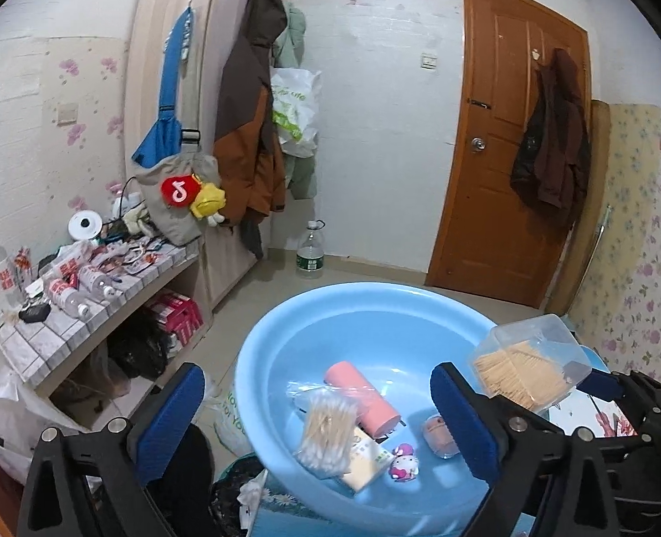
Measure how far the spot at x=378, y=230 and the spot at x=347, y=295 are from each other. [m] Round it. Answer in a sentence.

A string stretched from the spot at x=378, y=230 to the spot at x=347, y=295 would measure 1.4 m.

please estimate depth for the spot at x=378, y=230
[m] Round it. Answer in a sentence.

The z-distance from the camera to the spot at x=378, y=230 is 1.6 m.

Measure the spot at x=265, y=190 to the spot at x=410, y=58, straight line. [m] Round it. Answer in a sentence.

The real-world distance between the spot at x=265, y=190 and the spot at x=410, y=58 is approximately 1.1 m.

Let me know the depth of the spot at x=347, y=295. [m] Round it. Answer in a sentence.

The depth at the spot at x=347, y=295 is 0.3 m.

